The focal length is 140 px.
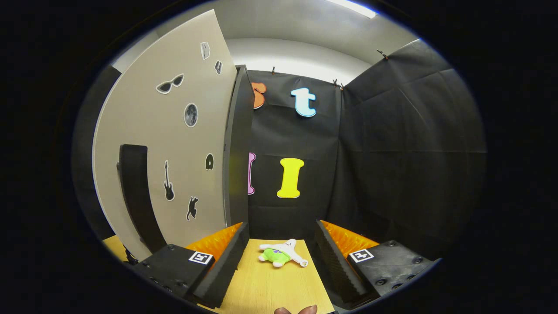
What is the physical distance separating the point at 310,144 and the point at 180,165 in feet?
2.834

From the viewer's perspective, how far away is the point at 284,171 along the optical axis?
3.047 feet

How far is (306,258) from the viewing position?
55.7 cm

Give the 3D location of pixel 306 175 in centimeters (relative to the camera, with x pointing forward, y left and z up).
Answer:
(95.8, -18.6, -12.3)

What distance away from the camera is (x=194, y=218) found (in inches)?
8.16

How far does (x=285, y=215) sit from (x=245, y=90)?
3.007 ft

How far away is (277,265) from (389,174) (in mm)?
695

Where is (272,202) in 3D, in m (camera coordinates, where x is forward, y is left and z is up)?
(0.926, 0.049, -0.330)

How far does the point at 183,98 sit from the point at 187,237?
262 mm

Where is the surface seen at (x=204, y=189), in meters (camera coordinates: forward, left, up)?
(0.265, 0.162, -0.072)

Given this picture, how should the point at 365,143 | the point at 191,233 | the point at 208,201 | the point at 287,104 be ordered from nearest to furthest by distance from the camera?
the point at 191,233, the point at 208,201, the point at 365,143, the point at 287,104

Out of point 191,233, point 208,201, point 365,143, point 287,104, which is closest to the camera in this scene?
point 191,233

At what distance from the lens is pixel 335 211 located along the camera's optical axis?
35.80 inches

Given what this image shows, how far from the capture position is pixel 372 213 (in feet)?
1.883

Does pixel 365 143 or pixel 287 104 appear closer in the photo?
pixel 365 143

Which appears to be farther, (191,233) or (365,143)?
(365,143)

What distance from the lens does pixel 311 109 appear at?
92.4cm

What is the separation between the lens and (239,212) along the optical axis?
1.642 feet

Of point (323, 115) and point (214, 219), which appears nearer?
point (214, 219)

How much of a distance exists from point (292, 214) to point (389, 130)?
87.5cm

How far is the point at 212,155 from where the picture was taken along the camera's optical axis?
30.2 cm

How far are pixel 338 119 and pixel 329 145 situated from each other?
256 millimetres

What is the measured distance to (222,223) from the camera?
0.352 m
